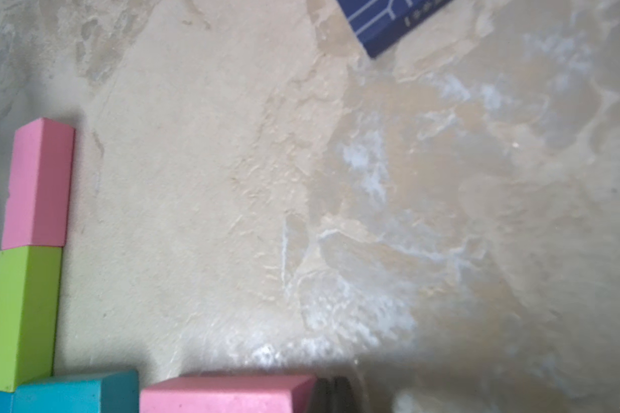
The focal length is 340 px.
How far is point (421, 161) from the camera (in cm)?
9.9
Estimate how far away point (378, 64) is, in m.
0.110
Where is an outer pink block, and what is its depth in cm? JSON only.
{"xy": [34, 222], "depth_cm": 16.2}
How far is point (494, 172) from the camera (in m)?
0.090
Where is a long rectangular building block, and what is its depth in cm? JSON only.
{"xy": [21, 335], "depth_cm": 15.2}
